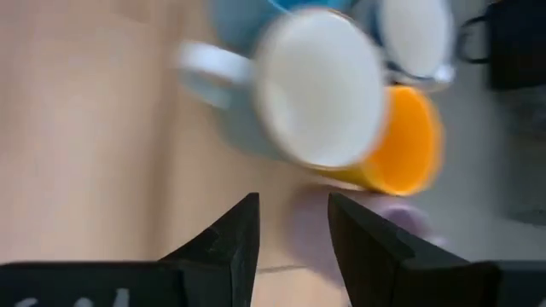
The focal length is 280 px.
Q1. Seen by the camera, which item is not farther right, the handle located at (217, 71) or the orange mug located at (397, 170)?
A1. The handle

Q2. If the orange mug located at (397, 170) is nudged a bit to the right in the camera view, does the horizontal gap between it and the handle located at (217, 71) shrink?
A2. No

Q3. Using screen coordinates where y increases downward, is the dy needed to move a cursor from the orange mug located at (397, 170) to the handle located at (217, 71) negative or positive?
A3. Negative

